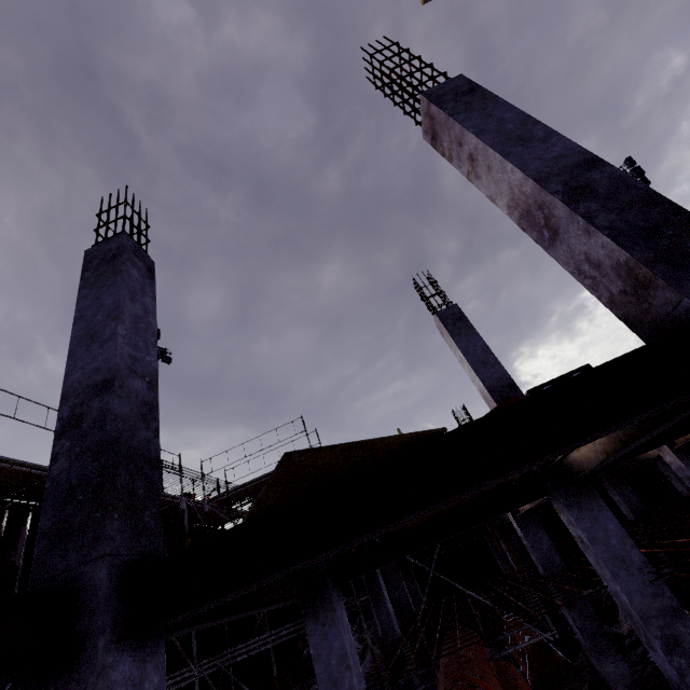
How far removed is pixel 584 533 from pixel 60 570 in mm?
7032

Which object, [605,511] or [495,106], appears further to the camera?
[605,511]

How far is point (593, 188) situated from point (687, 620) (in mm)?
6307

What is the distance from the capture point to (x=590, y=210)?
2.90m

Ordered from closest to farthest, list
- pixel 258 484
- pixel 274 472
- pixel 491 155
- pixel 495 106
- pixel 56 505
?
pixel 274 472, pixel 56 505, pixel 491 155, pixel 495 106, pixel 258 484

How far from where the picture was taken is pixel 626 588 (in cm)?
529

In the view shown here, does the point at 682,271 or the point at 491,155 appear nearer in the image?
the point at 682,271

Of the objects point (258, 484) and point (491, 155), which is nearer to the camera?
point (491, 155)

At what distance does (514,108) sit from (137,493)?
549cm

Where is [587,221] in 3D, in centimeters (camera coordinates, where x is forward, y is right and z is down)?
(286, 200, -102)

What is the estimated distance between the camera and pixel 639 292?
2.66 metres

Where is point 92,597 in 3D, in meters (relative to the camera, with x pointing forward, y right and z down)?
(2.31, -1.70, 1.70)

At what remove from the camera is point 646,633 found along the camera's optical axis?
5105 mm

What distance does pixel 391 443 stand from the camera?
219 centimetres

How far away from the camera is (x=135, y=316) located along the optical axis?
13.4ft

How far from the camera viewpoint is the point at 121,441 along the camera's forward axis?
10.0 ft

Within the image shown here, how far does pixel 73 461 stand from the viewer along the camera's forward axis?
293 centimetres

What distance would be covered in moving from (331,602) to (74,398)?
5.50 metres

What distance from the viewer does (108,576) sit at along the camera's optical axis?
2.41 meters

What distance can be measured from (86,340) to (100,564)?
2.32 metres

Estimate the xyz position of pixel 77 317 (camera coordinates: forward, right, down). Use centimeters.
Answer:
(398, -309, -32)

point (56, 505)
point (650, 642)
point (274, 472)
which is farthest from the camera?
point (650, 642)

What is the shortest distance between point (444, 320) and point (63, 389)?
739 cm
